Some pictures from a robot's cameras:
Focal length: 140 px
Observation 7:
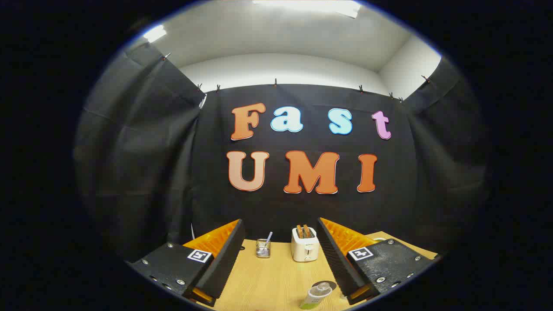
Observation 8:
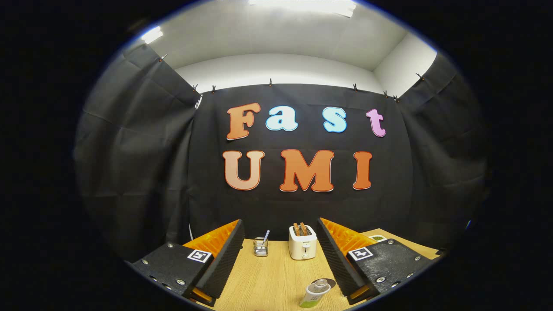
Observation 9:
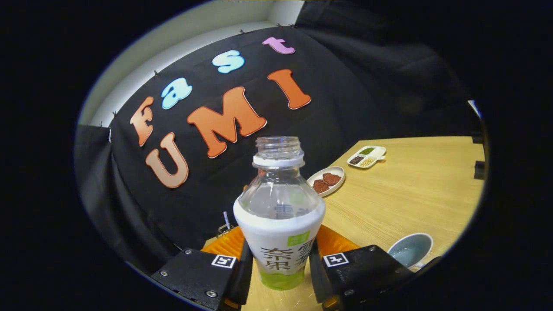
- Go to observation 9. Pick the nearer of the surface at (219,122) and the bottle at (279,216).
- The bottle at (279,216) is the nearer one.
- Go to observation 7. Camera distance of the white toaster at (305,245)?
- I'd estimate 47.1 centimeters.
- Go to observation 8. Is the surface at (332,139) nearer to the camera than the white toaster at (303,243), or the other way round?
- That would be the white toaster at (303,243).
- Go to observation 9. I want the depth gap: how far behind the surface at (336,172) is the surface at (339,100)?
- 20.9 centimeters.
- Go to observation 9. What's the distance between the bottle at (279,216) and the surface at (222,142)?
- Best guess: 65.1 centimeters.
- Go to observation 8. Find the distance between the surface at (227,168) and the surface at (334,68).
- 179.8 centimeters or so.
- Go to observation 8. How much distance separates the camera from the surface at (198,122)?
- Roughly 100.9 centimeters from the viewpoint.
